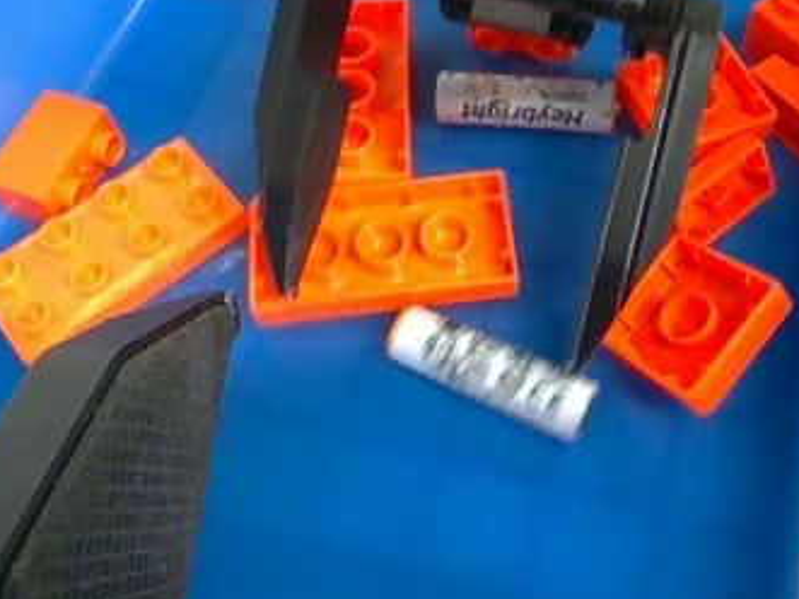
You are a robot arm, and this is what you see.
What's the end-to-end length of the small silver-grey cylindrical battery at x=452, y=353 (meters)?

0.045 meters.

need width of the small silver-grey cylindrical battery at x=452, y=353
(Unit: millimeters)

13 millimeters.

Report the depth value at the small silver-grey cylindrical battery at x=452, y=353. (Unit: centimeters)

20.4 centimeters.

